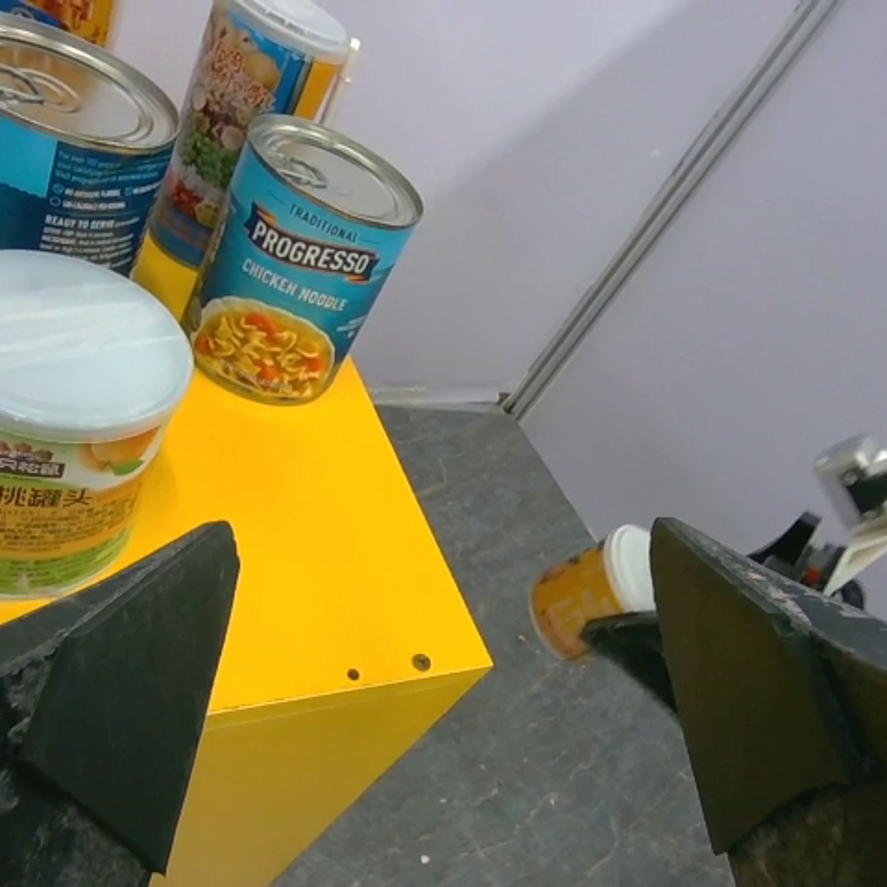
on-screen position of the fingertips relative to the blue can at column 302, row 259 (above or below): below
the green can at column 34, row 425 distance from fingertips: 11.4 centimetres
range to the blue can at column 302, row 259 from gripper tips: 19.8 centimetres
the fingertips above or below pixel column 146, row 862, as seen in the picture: above
